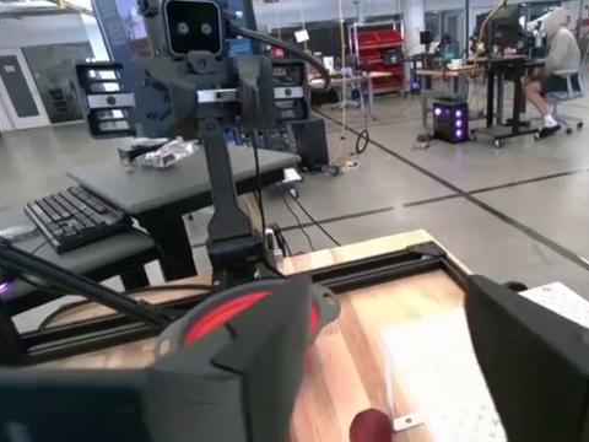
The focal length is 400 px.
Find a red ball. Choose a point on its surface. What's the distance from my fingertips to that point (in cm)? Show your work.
Where the fingertips would meet: pixel (389, 288), depth ≈ 10.9 cm
Red ball: pixel (371, 424), depth ≈ 41.9 cm
Ahead = object depth - fingertip depth = 41.9 - 10.9 = 31.0 cm
Right of the fingertips ≈ 1.1 cm
Down from the fingertips ≈ 19.7 cm
Straight-line distance = sqrt(ahead^2 + right^2 + down^2) = sqrt(31.0^2 + 1.1^2 + 19.7^2) = 36.7 cm
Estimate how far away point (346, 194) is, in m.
3.67
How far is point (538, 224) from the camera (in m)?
2.79
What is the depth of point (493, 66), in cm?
452.6
